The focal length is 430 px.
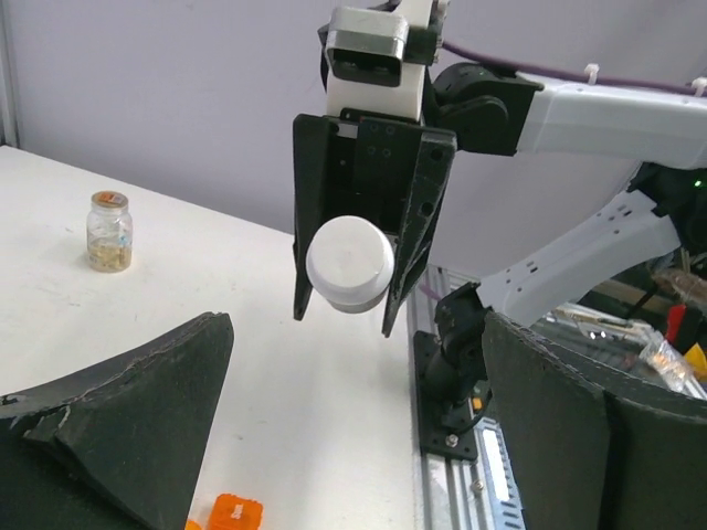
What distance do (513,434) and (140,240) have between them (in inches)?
24.27

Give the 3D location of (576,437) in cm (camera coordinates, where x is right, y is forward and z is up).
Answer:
(4.3, 8.3, -3.3)

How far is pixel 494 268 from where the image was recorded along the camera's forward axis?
0.83m

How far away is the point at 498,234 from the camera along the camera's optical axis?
789mm

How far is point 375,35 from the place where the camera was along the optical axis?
0.22 metres

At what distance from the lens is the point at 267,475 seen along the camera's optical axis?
0.41 meters

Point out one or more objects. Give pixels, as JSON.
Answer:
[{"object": "clear vial", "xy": [108, 231]}]

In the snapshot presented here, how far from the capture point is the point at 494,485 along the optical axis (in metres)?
0.48

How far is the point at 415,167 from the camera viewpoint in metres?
0.26

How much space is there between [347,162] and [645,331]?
86.0cm

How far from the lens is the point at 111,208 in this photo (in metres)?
0.51

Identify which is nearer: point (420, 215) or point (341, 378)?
point (420, 215)

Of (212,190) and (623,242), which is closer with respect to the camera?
(623,242)

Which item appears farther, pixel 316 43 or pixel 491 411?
pixel 316 43

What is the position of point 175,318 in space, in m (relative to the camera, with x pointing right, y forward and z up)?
(-0.217, 0.524, -0.060)

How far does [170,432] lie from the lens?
10.4cm

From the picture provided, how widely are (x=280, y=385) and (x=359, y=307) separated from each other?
0.29 m
